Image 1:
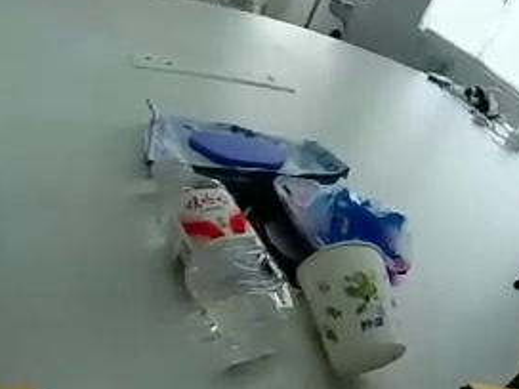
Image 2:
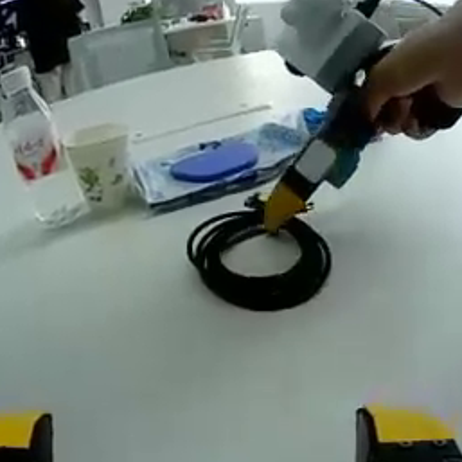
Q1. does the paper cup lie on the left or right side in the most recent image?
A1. Left

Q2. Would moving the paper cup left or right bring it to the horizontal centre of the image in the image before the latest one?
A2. Left

